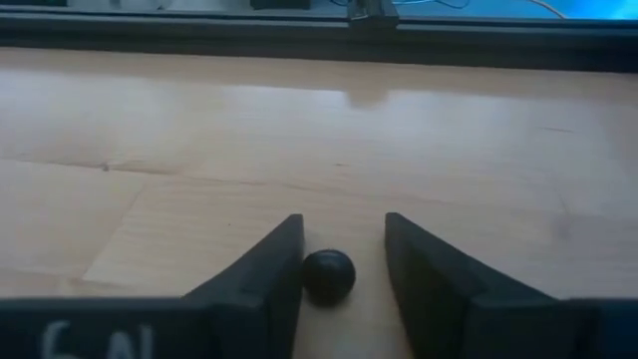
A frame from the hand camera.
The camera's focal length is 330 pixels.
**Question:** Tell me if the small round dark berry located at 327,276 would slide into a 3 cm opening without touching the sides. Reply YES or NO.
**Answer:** YES

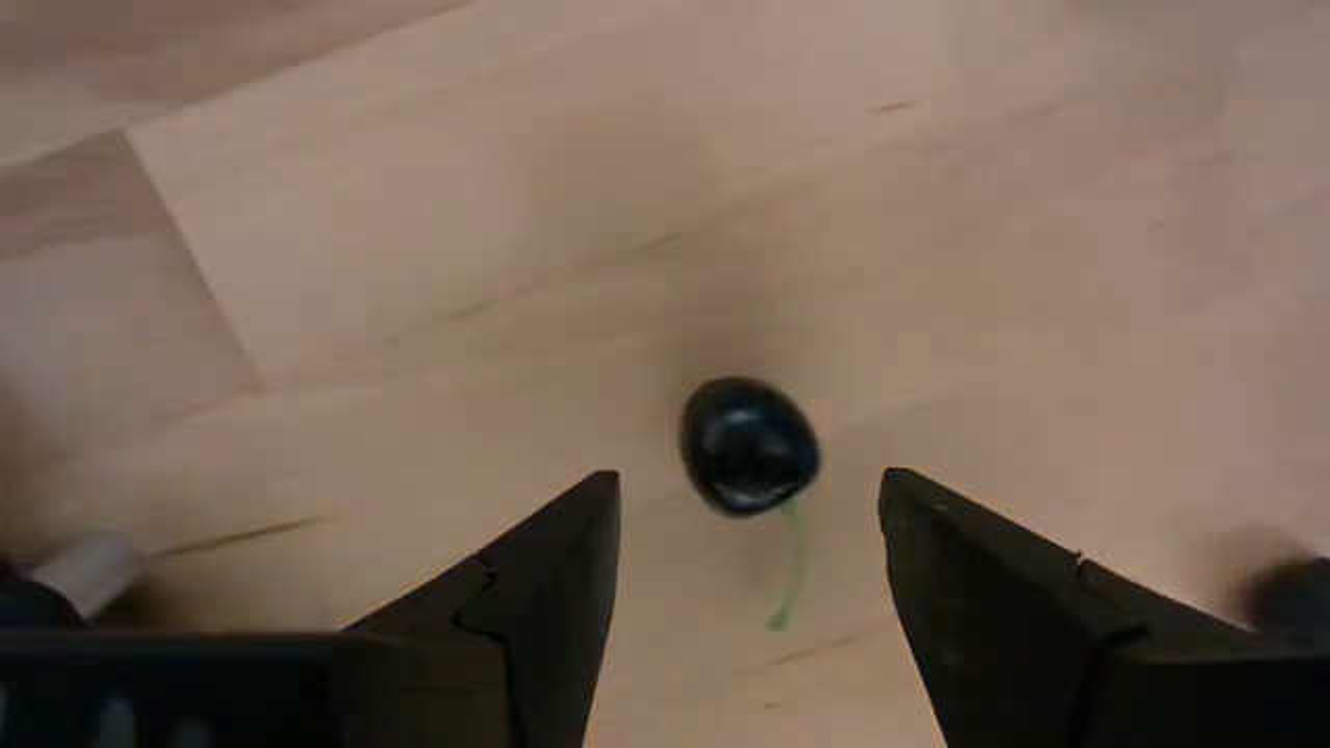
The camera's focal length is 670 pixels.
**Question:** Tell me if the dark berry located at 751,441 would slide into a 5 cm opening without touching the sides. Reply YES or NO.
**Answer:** YES

